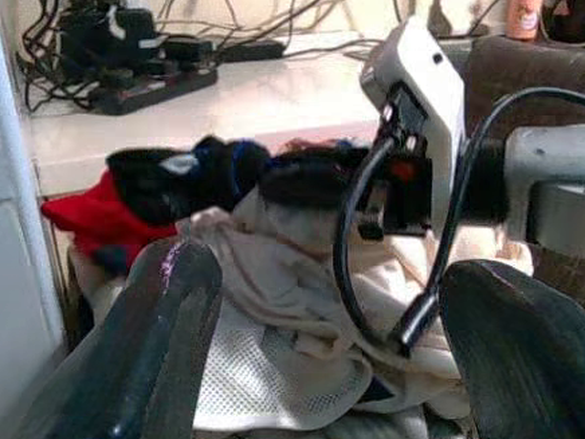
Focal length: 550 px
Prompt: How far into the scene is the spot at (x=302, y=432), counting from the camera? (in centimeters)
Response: About 34.1 cm

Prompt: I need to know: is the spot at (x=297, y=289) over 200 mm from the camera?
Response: Yes

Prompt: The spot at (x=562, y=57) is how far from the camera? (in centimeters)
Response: About 64.4 cm

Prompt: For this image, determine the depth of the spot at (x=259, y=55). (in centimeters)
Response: About 105.8 cm

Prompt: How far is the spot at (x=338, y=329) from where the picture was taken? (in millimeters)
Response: About 339 mm

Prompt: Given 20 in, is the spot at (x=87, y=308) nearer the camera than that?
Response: Yes

